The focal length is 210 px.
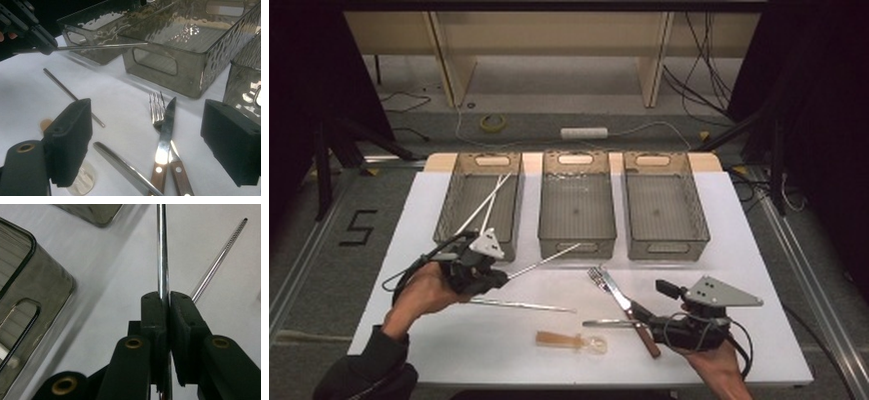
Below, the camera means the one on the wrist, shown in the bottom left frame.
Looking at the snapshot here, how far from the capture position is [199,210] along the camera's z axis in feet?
0.659

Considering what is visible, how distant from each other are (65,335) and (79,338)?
13mm

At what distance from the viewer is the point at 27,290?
137 mm

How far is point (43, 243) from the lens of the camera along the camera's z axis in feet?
0.697

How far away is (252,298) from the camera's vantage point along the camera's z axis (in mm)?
177

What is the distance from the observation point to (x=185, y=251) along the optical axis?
19.4 cm

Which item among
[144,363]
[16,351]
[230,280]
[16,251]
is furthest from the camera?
[16,251]

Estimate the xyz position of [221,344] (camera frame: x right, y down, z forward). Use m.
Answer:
(0.029, 0.014, 0.066)

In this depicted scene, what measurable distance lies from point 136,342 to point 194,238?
156 millimetres

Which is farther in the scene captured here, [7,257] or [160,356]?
[7,257]

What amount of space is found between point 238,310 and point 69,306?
0.489 ft

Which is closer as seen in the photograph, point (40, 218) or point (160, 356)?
point (160, 356)

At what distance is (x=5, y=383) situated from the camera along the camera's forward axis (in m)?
0.173

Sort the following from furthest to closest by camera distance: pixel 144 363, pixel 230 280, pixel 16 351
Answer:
pixel 230 280 > pixel 16 351 > pixel 144 363

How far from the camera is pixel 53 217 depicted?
0.714ft

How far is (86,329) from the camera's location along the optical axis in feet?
0.621

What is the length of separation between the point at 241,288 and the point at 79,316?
0.482 feet

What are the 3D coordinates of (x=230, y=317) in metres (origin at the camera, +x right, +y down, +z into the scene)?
(0.086, 0.014, 0.177)

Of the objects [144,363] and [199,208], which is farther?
[199,208]

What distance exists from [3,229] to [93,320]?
0.094 m

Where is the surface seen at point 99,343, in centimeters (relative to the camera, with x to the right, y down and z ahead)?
(-2.6, 3.6, 18.5)

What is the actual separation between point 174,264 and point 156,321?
126 millimetres

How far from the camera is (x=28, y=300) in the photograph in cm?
14.3
